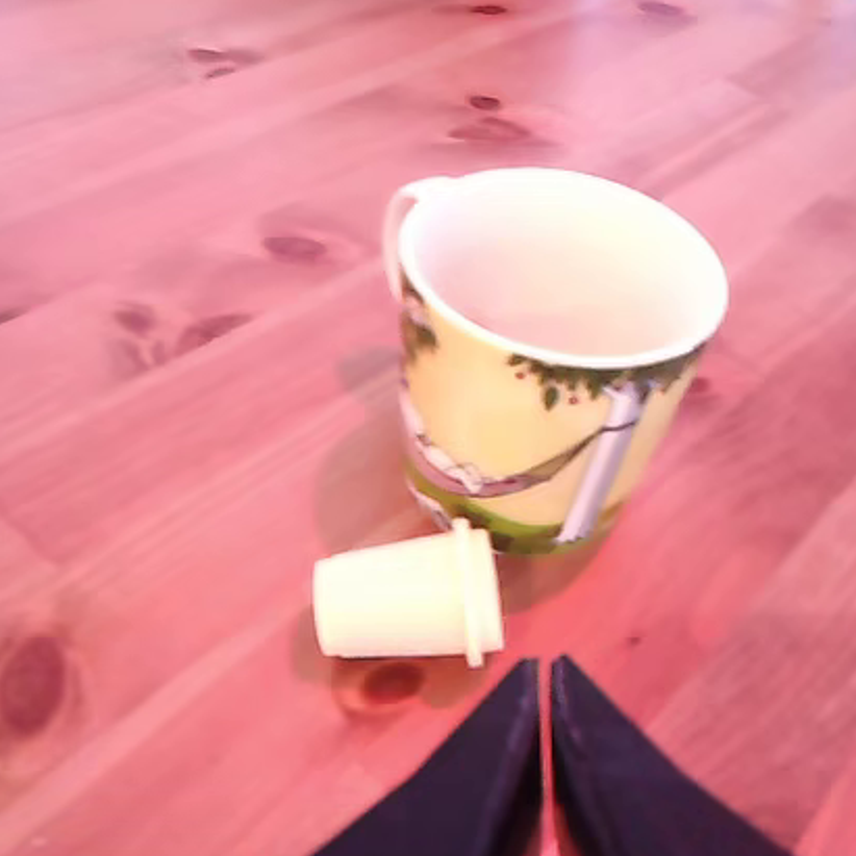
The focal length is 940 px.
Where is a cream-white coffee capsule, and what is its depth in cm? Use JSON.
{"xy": [411, 596], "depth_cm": 22.6}
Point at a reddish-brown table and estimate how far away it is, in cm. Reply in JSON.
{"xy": [82, 386], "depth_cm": 28.9}
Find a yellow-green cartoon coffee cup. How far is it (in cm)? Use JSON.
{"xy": [550, 369], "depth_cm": 21.1}
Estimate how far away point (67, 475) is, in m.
0.266
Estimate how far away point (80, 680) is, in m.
0.227
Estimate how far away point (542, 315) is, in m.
0.287
